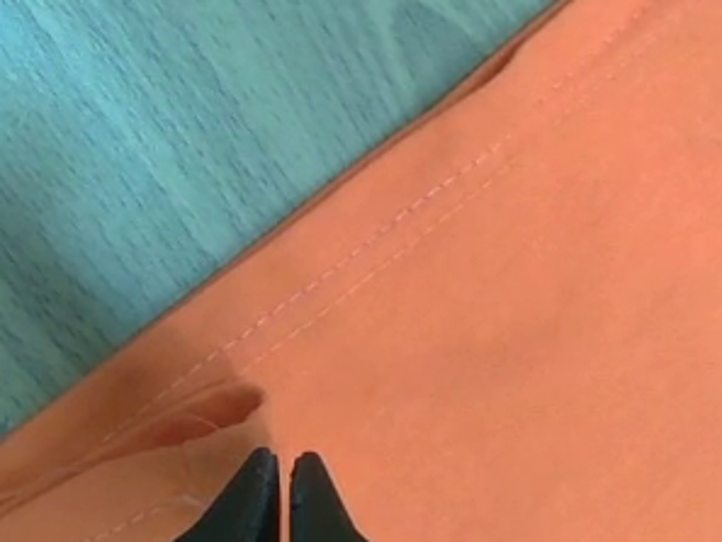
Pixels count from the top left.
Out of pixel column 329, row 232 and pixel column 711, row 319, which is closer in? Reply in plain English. pixel column 329, row 232
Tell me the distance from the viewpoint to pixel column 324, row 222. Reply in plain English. Depth: 7.1 in.
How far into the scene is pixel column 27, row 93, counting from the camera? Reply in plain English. 6.3 in.
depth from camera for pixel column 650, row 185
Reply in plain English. Estimated at 8.2 in.
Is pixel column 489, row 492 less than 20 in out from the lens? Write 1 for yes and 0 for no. 1
